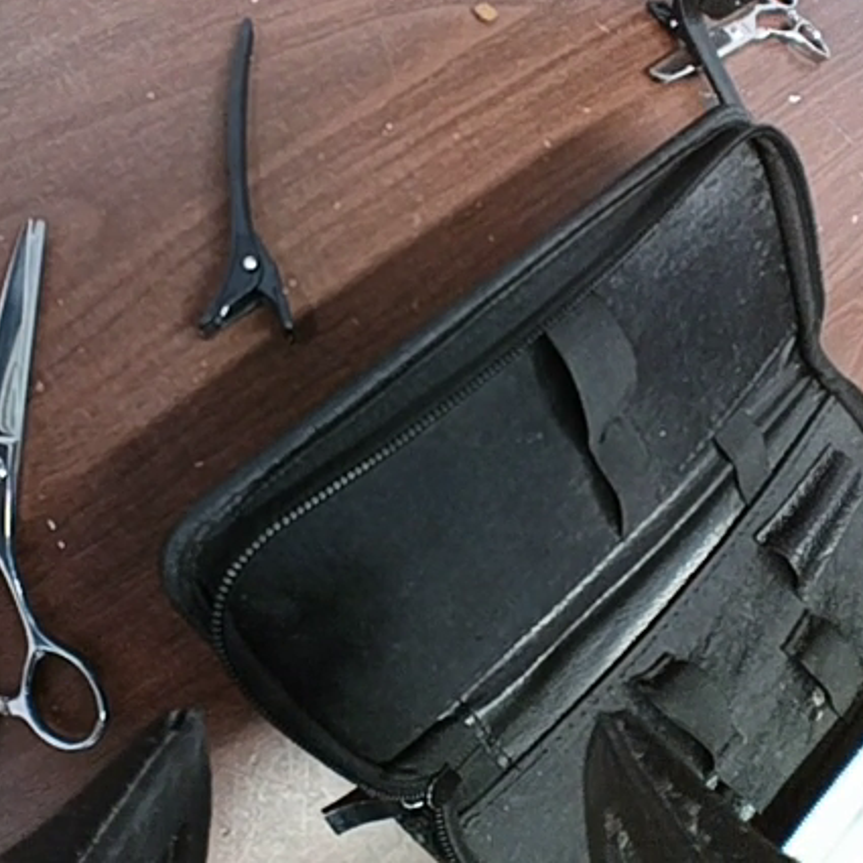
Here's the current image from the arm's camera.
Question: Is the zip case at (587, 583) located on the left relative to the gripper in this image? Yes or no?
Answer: No.

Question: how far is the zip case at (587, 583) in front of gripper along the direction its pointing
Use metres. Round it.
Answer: 0.08 m.

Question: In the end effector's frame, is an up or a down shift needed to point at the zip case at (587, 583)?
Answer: Down.

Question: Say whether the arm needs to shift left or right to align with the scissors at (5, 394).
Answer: Left.

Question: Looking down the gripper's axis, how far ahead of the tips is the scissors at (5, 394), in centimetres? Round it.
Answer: 9 cm.

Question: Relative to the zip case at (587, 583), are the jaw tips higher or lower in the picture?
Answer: Lower.

